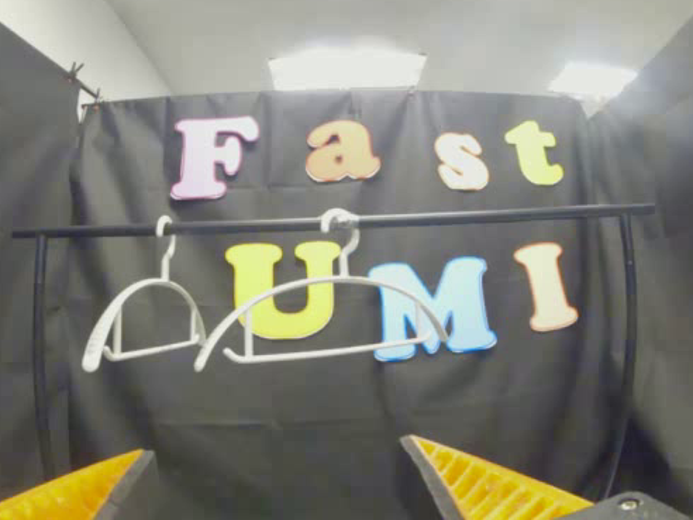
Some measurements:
The distance from the camera to the point at column 440, row 303 is 121.5 centimetres.
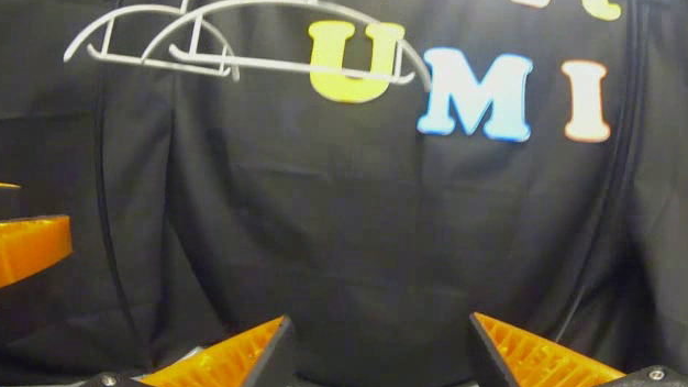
The distance from the camera to the point at column 498, row 3 is 91.8 centimetres.
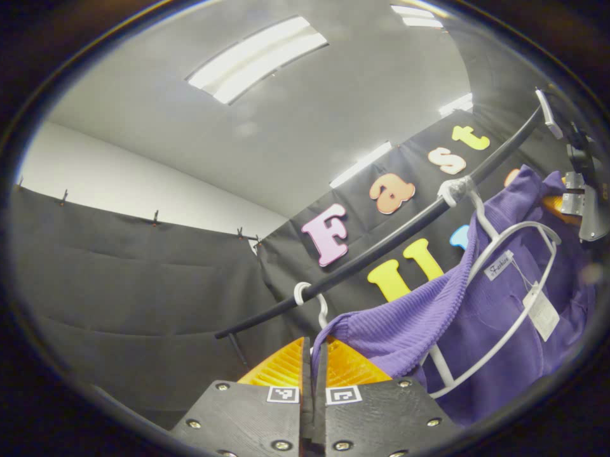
The distance from the camera to the point at column 227, row 269 is 103.2 centimetres.
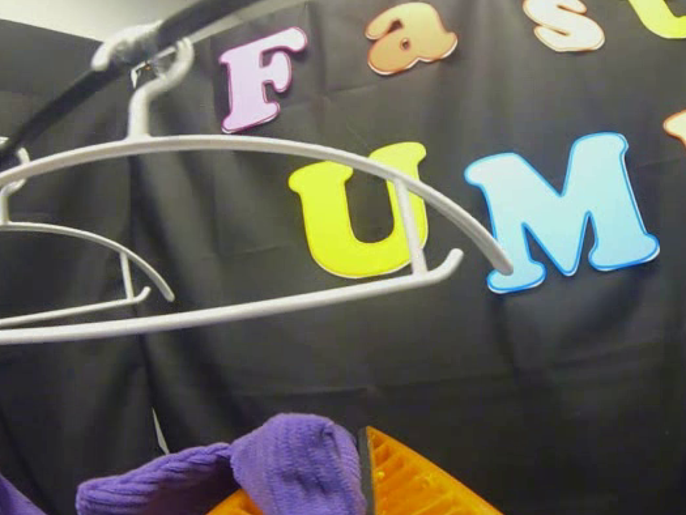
The distance from the camera to the point at column 418, row 97 is 86.1 centimetres.
